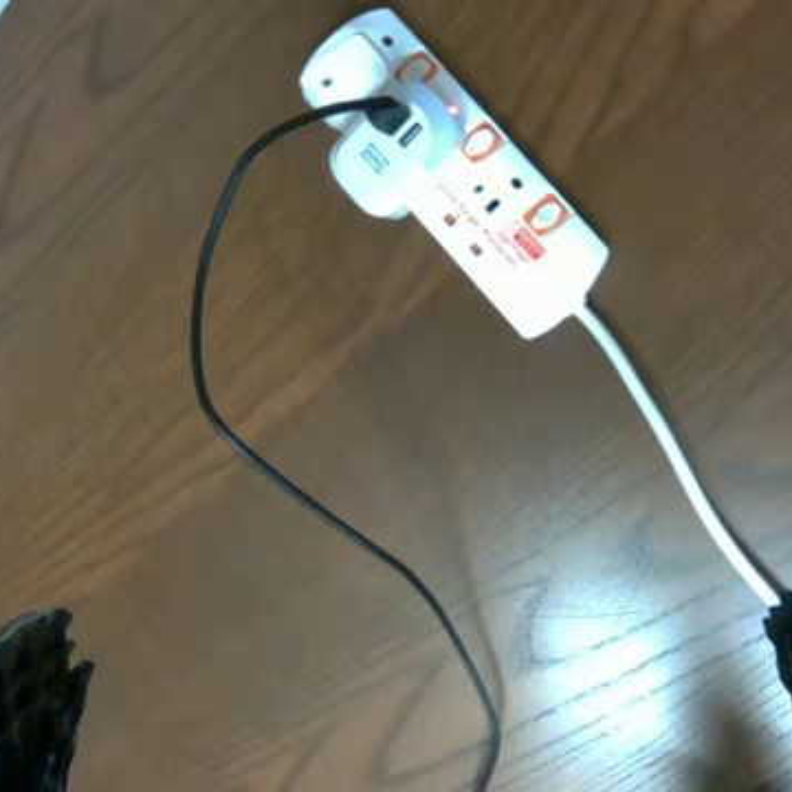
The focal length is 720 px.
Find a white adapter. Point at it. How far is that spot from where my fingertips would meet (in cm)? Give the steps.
Where the fingertips would meet: pixel (398, 654), depth ≈ 9.5 cm
White adapter: pixel (430, 161), depth ≈ 37.0 cm
Forward = object depth - fingertip depth = 37.0 - 9.5 = 27.5 cm
Right of the fingertips ≈ 1.6 cm
Down from the fingertips ≈ -15.4 cm
Straight-line distance = √(forward² + right² + down²) = √(27.5² + 1.6² + (-15.4)²) = 31.6 cm
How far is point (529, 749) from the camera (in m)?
0.453
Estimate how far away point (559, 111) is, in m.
0.399
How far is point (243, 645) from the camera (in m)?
0.505
